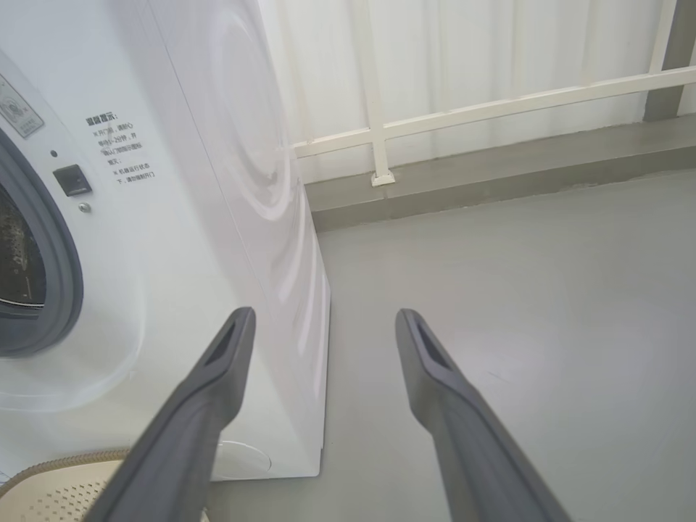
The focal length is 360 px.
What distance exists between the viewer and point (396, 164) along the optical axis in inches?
51.11

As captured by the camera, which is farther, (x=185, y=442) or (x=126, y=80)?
(x=126, y=80)

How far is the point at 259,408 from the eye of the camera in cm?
38.1

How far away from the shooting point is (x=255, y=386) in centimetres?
36.0

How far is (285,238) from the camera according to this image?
490 mm

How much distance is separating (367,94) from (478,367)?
849 mm

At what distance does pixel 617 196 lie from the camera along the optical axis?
1.009 meters

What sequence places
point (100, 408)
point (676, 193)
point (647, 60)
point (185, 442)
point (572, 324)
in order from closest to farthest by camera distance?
point (185, 442), point (100, 408), point (572, 324), point (676, 193), point (647, 60)

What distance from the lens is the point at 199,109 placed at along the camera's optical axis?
28.2 centimetres

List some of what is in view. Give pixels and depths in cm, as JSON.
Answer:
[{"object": "white railing", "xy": [504, 109], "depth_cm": 112.5}]

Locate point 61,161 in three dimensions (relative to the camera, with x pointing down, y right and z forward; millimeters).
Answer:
(-75, -212, 249)

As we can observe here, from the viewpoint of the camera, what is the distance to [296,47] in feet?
3.588

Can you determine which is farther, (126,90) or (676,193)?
(676,193)

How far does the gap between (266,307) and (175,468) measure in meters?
0.317

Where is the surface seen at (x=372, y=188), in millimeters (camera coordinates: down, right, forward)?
(-233, 70, 1195)

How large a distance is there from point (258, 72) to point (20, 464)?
0.676 meters

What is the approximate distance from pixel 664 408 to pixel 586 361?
0.112 m

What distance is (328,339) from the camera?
2.403 feet
